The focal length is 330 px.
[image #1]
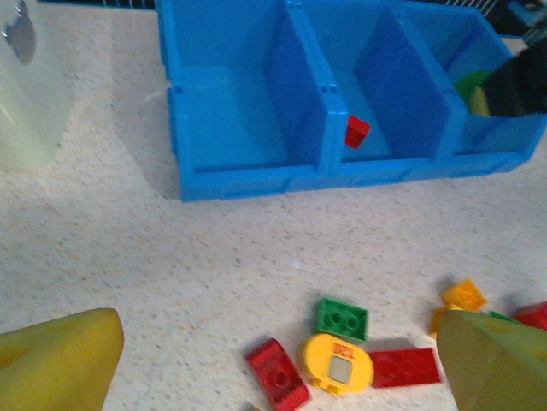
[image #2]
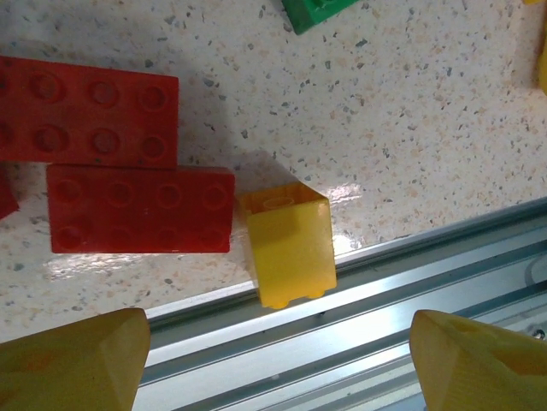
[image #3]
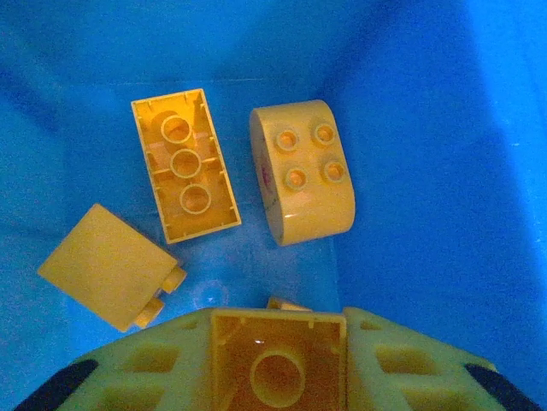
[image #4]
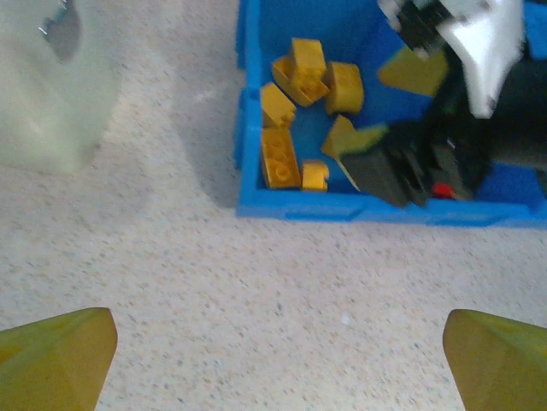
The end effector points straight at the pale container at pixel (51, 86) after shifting 0.16 m left and 0.04 m up.
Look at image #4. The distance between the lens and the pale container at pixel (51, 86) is 0.23 m.
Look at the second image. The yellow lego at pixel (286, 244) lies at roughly 0.12 m from the camera.
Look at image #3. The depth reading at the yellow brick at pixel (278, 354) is 0.07 m.
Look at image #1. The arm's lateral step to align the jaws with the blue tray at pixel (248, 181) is 0.03 m left.
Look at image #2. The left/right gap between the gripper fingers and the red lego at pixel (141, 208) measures 0.05 m left.
